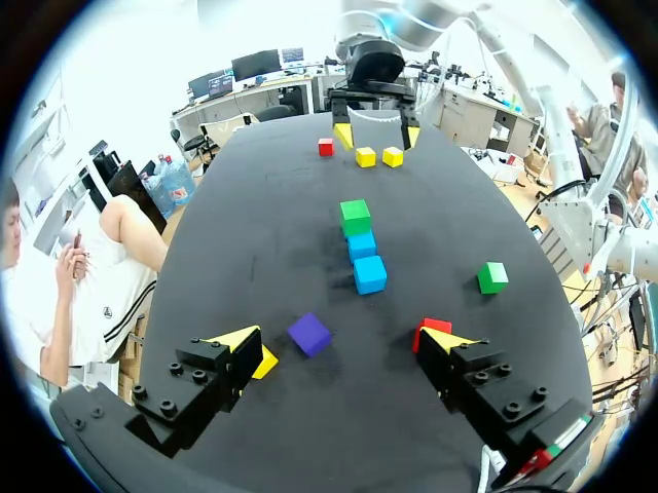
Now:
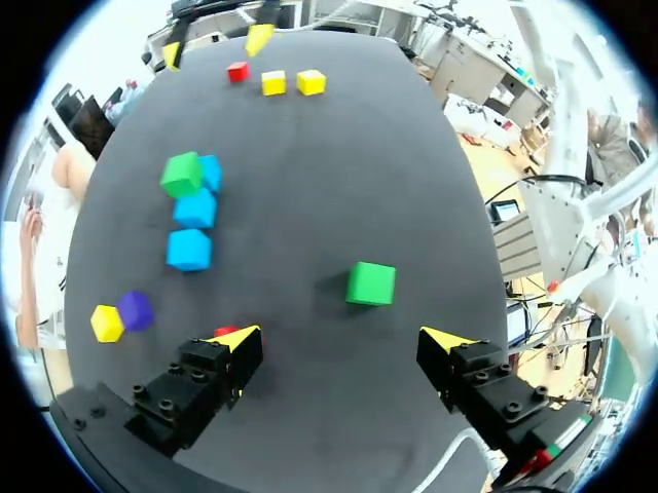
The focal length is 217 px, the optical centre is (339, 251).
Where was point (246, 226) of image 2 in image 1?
[402, 256]
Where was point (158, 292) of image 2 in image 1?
[331, 315]
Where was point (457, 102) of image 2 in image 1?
[465, 153]
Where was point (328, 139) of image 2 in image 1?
[426, 197]
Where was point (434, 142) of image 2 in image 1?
[484, 189]
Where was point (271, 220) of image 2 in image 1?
[418, 251]
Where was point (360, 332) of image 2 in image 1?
[494, 309]
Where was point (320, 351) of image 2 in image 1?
[477, 327]
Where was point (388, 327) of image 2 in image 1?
[506, 303]
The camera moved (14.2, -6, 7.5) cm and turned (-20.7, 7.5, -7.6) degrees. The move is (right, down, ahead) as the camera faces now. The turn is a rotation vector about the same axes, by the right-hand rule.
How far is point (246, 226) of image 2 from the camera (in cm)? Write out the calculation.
In image 1: (402, 256)
Lens distortion: too large to triangulate
Depth by eye ~ 19.6 cm
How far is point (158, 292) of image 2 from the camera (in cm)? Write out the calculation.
In image 1: (331, 315)
Lens distortion: too large to triangulate
Depth by eye ~ 16.2 cm
